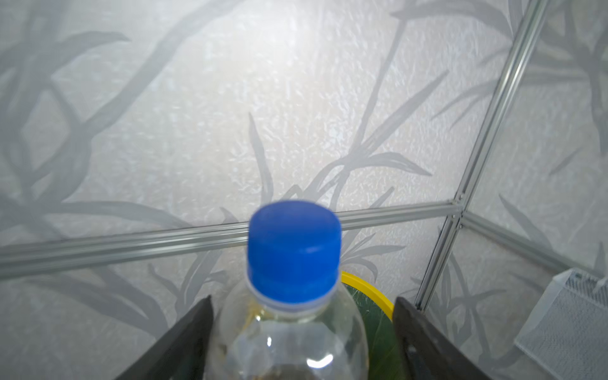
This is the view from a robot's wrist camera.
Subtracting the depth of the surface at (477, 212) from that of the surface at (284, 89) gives -268mm.
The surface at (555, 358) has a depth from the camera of 444mm.
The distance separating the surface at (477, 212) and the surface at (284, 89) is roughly 657mm.
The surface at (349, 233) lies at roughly 567mm from the camera.
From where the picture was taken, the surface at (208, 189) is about 386mm away.
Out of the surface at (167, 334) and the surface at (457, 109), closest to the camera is the surface at (167, 334).
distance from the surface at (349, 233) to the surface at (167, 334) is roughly 527mm
